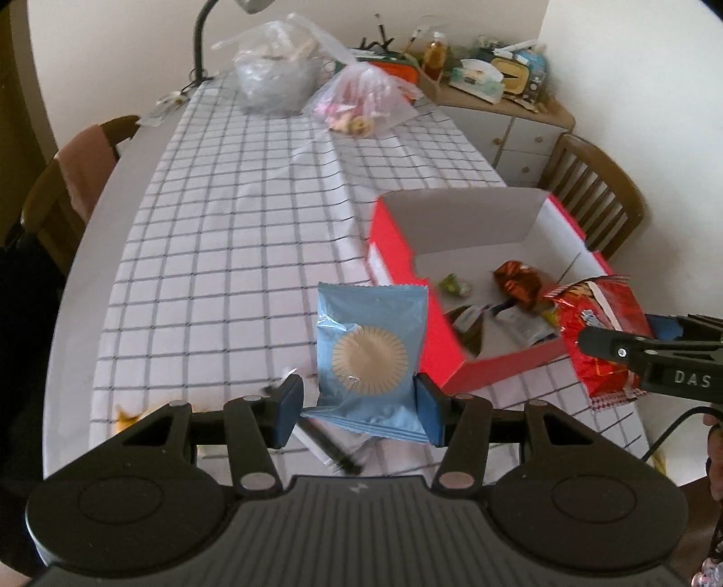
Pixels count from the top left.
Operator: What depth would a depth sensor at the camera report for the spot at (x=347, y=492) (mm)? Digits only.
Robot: 55
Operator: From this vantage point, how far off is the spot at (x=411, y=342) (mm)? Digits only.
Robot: 152
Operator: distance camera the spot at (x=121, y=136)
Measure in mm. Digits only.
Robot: 638
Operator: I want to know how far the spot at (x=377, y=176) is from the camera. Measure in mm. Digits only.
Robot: 559
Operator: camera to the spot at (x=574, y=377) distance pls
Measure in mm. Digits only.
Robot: 368
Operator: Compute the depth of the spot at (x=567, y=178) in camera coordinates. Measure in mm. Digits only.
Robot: 989
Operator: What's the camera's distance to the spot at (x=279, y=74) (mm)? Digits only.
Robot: 586
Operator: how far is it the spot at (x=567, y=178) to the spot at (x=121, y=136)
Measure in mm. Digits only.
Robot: 1406
